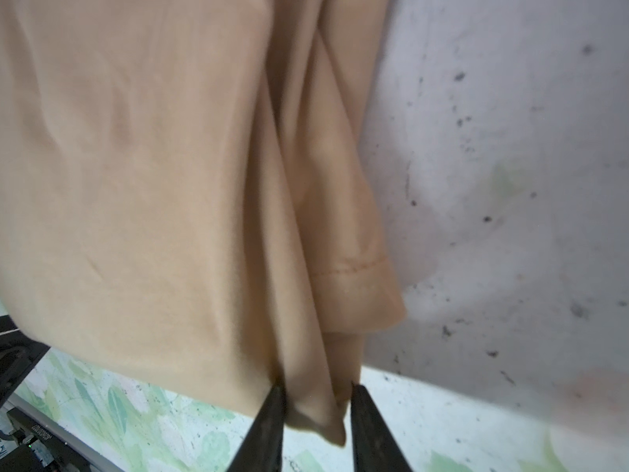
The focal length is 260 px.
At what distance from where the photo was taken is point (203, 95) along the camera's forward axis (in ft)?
0.23

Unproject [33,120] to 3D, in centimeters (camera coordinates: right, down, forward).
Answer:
(-10.3, -3.9, 10.0)

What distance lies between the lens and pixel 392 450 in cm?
6.1

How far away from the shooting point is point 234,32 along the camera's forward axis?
64 mm

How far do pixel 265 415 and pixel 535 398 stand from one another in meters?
0.09

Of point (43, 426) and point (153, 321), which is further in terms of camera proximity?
point (43, 426)

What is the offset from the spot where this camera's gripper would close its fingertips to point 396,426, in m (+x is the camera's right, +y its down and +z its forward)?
(0.034, 0.020, 0.015)

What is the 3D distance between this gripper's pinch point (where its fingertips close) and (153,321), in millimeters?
63

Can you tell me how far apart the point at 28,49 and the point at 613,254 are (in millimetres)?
187

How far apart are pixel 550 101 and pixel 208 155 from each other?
85 mm

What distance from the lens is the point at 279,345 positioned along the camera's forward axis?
0.271ft

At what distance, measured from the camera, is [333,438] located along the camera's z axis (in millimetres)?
89

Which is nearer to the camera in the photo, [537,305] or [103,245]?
[537,305]

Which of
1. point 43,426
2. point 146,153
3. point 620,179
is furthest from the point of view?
point 43,426

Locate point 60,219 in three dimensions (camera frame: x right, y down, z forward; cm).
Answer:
(-9.9, -0.6, 10.5)

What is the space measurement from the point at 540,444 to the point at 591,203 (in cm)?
7.5

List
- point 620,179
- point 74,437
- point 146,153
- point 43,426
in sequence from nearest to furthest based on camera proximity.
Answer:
point 620,179 → point 146,153 → point 74,437 → point 43,426

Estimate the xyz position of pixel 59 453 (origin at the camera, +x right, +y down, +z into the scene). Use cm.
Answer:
(-32.1, 25.6, 32.4)

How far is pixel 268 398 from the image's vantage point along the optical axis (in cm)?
8.0

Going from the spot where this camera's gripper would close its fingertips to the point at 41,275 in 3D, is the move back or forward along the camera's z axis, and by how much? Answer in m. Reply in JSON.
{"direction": "forward", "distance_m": 0.028}

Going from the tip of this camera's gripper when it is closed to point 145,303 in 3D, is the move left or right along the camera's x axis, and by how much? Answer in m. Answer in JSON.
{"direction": "left", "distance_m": 0.060}

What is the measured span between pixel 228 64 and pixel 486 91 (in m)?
0.06

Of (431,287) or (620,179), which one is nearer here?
(620,179)

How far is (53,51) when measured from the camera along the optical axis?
0.297 ft

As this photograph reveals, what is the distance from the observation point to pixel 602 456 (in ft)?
0.25

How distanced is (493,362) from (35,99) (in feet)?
0.59

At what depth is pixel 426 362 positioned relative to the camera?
94 millimetres
